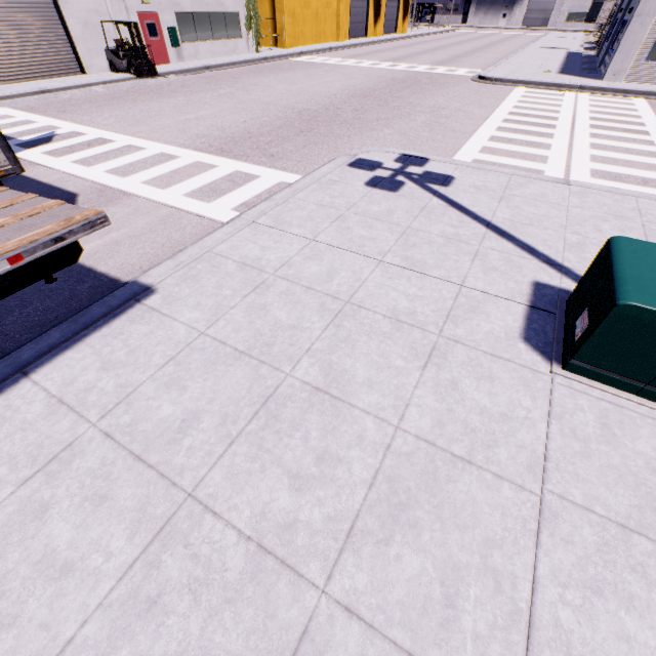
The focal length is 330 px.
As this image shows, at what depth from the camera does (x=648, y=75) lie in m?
17.5

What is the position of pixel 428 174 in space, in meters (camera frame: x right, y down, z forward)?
(2.39, -3.62, 7.76)

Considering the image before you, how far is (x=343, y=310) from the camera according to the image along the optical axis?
14.1 feet

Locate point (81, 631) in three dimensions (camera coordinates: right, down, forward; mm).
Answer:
(-1562, 1926, 2078)

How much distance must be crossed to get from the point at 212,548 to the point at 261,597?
48 centimetres

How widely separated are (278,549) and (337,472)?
2.37 ft

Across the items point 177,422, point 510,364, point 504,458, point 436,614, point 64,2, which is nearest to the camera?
point 436,614

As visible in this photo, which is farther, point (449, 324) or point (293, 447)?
point (449, 324)

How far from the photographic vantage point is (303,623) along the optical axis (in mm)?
2119

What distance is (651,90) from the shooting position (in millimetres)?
16125

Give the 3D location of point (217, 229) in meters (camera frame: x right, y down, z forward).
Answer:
(-2.08, -1.87, 6.20)

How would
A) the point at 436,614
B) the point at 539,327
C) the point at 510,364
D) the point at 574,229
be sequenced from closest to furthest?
1. the point at 436,614
2. the point at 510,364
3. the point at 539,327
4. the point at 574,229

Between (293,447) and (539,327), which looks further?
(539,327)

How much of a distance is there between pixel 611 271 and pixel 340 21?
44.1 metres

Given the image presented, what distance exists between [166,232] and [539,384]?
254 inches

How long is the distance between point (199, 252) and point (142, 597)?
4.32m

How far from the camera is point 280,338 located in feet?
12.9

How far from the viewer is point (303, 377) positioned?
352cm

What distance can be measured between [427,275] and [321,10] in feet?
133

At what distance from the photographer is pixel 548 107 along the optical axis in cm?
1451

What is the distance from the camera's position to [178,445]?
2.96m

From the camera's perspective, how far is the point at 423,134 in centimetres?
1112
